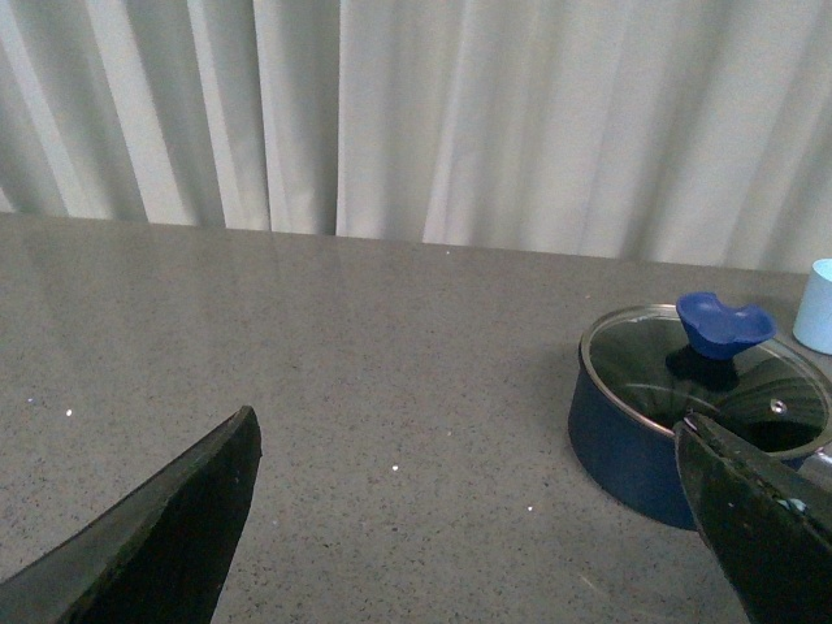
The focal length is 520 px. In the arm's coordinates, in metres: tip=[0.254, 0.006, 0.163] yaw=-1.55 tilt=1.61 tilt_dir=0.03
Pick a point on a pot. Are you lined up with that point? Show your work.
Pot: at (637, 449)
Spot straight below the gripper: below the picture
Error right in the picture ≈ 0.142 m
Error up in the picture ≈ 0.180 m
Picture right, in the arm's axes = (cos(yaw), sin(yaw)) = (cos(-1.55), sin(-1.55)) = (0.021, -1.000)
Picture up, in the arm's axes = (-sin(yaw), cos(yaw)) = (1.000, 0.021)
Move = error right × picture right + error up × picture up = 0.142 × (0.021, -1.000) + 0.180 × (1.000, 0.021) = (0.183, -0.138) m
Goal = tip + move = (0.254, 0.006) + (0.183, -0.138) = (0.437, -0.132) m
Distance to move = √(0.183² + (-0.138)²) = 0.229 m
Lined up (within 0.02 m)? 0.229 ≥ 0.02, so no
